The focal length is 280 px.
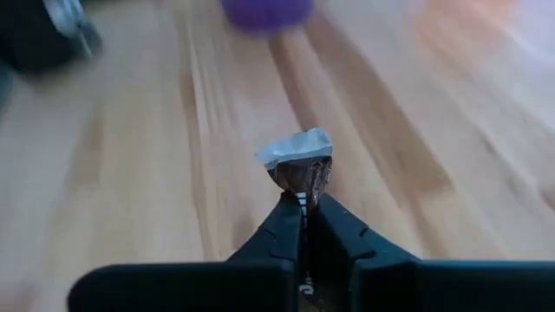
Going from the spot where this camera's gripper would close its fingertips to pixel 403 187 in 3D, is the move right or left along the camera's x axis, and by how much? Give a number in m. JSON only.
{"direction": "right", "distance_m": 0.076}

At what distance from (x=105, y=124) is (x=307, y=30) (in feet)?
0.787

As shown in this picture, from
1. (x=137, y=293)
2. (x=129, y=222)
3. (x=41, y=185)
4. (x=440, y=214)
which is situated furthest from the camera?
(x=41, y=185)

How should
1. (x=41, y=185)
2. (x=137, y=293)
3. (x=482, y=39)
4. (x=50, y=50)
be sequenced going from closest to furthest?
(x=137, y=293) < (x=41, y=185) < (x=482, y=39) < (x=50, y=50)

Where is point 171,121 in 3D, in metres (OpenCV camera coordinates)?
(-0.109, -0.034, 0.274)

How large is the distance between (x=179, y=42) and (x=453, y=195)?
0.336 metres

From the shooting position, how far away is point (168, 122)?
0.274 m

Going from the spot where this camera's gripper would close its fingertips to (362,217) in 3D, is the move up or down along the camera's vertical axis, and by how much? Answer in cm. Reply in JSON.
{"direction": "down", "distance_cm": 2.3}

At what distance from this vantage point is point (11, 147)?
0.286 meters

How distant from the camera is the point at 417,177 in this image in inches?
8.13

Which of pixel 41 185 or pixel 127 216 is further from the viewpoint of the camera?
pixel 41 185

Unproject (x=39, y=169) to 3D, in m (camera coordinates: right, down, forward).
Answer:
(-0.231, 0.012, 0.264)

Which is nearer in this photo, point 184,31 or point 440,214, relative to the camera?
point 440,214

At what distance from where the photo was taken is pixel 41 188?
0.251 m

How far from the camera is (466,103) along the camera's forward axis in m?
0.236

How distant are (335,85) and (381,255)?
228mm

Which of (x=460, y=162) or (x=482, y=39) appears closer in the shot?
(x=460, y=162)

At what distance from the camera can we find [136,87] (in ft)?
1.022

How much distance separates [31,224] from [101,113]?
12.2 centimetres

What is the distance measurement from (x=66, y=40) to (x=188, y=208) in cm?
27.3

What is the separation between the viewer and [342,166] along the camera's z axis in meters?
0.220

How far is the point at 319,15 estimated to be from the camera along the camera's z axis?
336mm

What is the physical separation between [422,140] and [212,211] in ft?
0.570

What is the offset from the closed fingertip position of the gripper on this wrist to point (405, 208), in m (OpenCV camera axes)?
(0.074, 0.017, 0.086)

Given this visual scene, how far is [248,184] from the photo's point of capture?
0.732 feet

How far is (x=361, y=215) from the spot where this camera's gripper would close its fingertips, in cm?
10.0

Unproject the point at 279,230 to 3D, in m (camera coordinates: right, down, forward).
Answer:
(-0.001, 0.019, 0.074)
